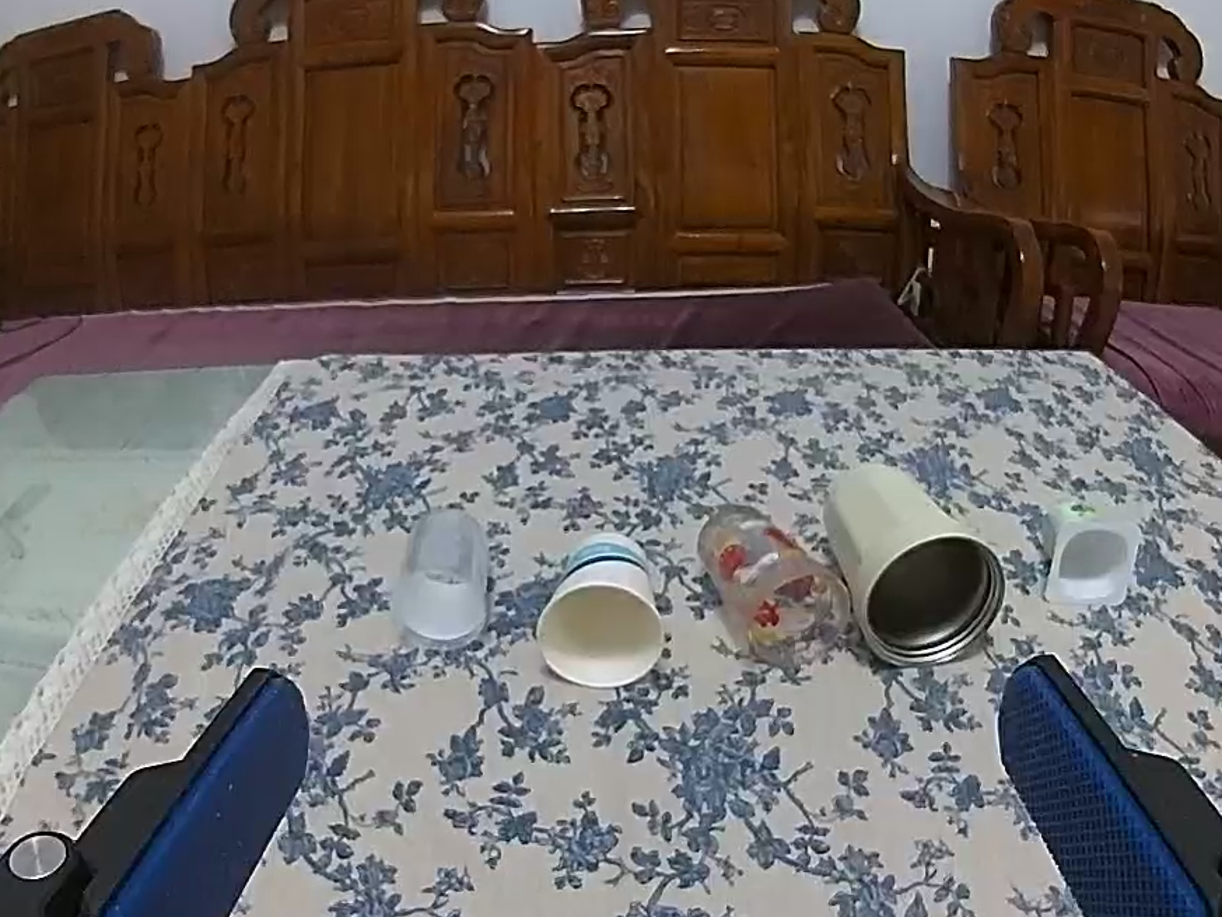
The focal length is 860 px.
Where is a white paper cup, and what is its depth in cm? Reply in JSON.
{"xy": [598, 611], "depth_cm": 47.3}
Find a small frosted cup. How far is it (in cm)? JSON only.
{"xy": [1091, 553], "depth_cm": 53.6}
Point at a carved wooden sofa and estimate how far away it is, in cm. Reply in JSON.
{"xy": [447, 177], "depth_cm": 152.7}
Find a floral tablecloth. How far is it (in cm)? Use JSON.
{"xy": [659, 847], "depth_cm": 38.0}
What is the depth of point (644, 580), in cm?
49.2
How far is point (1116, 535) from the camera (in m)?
0.529
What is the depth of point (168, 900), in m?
0.069
